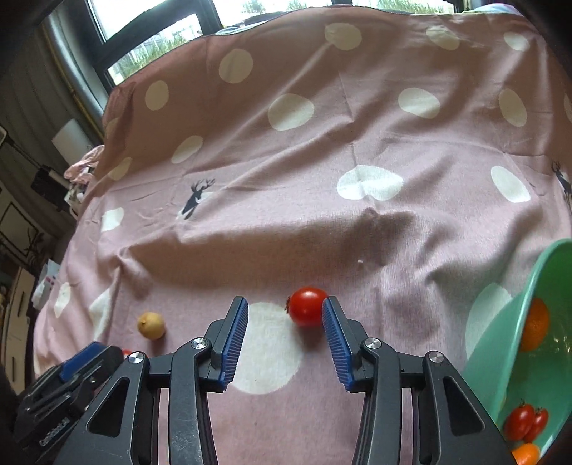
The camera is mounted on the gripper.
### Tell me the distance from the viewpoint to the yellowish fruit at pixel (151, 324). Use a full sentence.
The distance from the camera to the yellowish fruit at pixel (151, 324) is 0.155 meters.

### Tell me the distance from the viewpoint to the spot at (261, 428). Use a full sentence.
The distance from the camera to the spot at (261, 428) is 0.113 meters.

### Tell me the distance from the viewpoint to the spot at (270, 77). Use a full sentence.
The distance from the camera to the spot at (270, 77) is 0.292 meters.

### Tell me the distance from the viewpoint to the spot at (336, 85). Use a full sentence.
The distance from the camera to the spot at (336, 85) is 0.263 meters.

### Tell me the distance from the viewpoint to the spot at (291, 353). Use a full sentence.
The distance from the camera to the spot at (291, 353) is 0.141 meters.

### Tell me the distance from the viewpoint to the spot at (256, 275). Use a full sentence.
The distance from the camera to the spot at (256, 275) is 0.172 meters.

